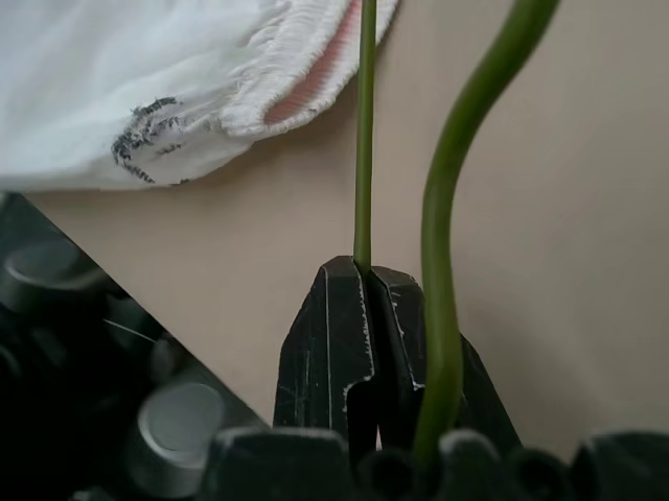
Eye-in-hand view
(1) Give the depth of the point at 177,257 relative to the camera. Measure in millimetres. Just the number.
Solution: 194
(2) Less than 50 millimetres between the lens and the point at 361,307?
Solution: no
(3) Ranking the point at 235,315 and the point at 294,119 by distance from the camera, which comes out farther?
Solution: point at 235,315
